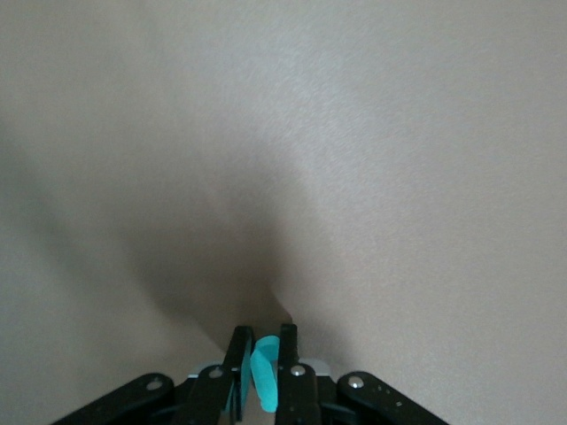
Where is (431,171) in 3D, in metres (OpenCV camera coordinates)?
(0.064, -0.020, 0.151)

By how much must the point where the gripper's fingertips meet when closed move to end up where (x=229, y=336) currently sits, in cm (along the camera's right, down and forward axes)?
(-1.5, -0.8, -1.0)

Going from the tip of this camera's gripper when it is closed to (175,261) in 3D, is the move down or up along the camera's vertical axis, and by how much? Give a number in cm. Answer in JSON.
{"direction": "up", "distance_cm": 4.3}

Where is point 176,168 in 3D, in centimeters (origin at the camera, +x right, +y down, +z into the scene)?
(-4.6, -2.0, 14.4)

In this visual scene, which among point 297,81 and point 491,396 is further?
point 491,396

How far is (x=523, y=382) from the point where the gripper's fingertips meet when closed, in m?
0.127

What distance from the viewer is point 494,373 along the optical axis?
165mm

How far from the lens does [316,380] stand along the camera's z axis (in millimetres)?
116

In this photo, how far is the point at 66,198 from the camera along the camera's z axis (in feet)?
0.467

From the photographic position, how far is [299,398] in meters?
0.097

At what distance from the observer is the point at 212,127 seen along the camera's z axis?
143mm

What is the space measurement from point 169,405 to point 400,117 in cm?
14.0

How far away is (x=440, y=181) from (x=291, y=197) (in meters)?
0.067

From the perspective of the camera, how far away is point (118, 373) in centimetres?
15.3

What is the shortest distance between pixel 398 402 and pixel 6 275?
0.161 m

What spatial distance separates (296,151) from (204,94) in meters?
0.045

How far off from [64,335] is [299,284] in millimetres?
106

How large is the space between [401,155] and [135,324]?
138 millimetres

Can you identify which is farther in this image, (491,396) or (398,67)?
(491,396)

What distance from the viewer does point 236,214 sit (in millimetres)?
148

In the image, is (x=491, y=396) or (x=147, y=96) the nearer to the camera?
(x=147, y=96)

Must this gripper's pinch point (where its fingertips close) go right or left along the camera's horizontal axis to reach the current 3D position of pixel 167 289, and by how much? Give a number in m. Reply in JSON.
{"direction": "left", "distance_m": 0.041}

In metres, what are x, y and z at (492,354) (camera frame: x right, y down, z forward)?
(0.099, 0.066, 0.163)

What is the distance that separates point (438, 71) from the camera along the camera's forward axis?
146mm

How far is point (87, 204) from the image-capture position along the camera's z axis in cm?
14.3
